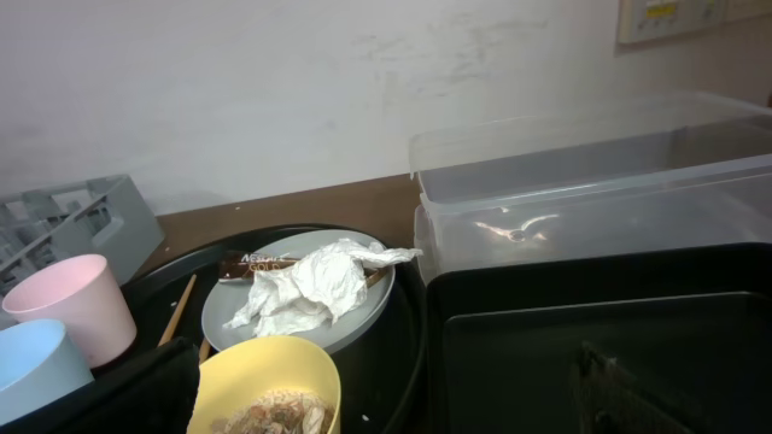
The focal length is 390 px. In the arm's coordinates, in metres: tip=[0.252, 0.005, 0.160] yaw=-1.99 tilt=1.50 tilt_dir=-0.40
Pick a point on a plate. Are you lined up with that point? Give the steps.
Plate: at (335, 335)
Going straight down, the gripper lands: below the picture
Offset right in the picture: about -0.071 m
Offset up in the picture: about 0.175 m
Picture right, in the arm's axes = (cos(yaw), sin(yaw)) = (cos(-1.99), sin(-1.99)) = (-0.407, -0.913)
Picture up, in the arm's axes = (-sin(yaw), cos(yaw)) = (0.913, -0.407)
Move = offset right * picture right + offset up * picture up = -0.071 * (-0.407, -0.913) + 0.175 * (0.913, -0.407) = (0.189, -0.006) m
New position = tip + move = (0.252, 0.005) + (0.189, -0.006) = (0.441, -0.001) m
Length of the move = sqrt(0.189^2 + (-0.006)^2) = 0.189 m
Lined up (within 0.02 m)? 0.189 >= 0.02, so no
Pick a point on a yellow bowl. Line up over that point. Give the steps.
Yellow bowl: at (278, 362)
Going straight down, the gripper lands: below the picture
Offset right in the picture: about -0.102 m
Offset up in the picture: about 0.129 m
Picture right, in the arm's axes = (cos(yaw), sin(yaw)) = (cos(-1.99), sin(-1.99)) = (-0.407, -0.913)
Picture up, in the arm's axes = (-sin(yaw), cos(yaw)) = (0.913, -0.407)
Move = offset right * picture right + offset up * picture up = -0.102 * (-0.407, -0.913) + 0.129 * (0.913, -0.407) = (0.159, 0.041) m
New position = tip + move = (0.252, 0.005) + (0.159, 0.041) = (0.411, 0.046) m
Length of the move = sqrt(0.159^2 + 0.041^2) = 0.164 m
Lined up before moving (within 0.02 m)? 0.164 >= 0.02, so no
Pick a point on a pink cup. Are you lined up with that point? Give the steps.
Pink cup: at (79, 301)
Going straight down, the gripper lands: below the picture
Offset right in the picture: about -0.269 m
Offset up in the picture: about 0.174 m
Picture right, in the arm's axes = (cos(yaw), sin(yaw)) = (cos(-1.99), sin(-1.99)) = (-0.407, -0.913)
Picture up, in the arm's axes = (-sin(yaw), cos(yaw)) = (0.913, -0.407)
Move = offset right * picture right + offset up * picture up = -0.269 * (-0.407, -0.913) + 0.174 * (0.913, -0.407) = (0.268, 0.175) m
New position = tip + move = (0.252, 0.005) + (0.268, 0.175) = (0.520, 0.180) m
Length of the move = sqrt(0.268^2 + 0.175^2) = 0.320 m
Lined up (within 0.02 m)? 0.320 >= 0.02, so no
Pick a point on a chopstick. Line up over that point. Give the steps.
Chopstick: at (175, 315)
Going straight down, the gripper lands: below the picture
Offset right in the picture: about -0.244 m
Offset up in the picture: about 0.228 m
Picture right, in the arm's axes = (cos(yaw), sin(yaw)) = (cos(-1.99), sin(-1.99)) = (-0.407, -0.913)
Picture up, in the arm's axes = (-sin(yaw), cos(yaw)) = (0.913, -0.407)
Move = offset right * picture right + offset up * picture up = -0.244 * (-0.407, -0.913) + 0.228 * (0.913, -0.407) = (0.307, 0.130) m
New position = tip + move = (0.252, 0.005) + (0.307, 0.130) = (0.559, 0.135) m
Length of the move = sqrt(0.307^2 + 0.130^2) = 0.333 m
Lined up before moving (within 0.02 m)? 0.333 >= 0.02, so no
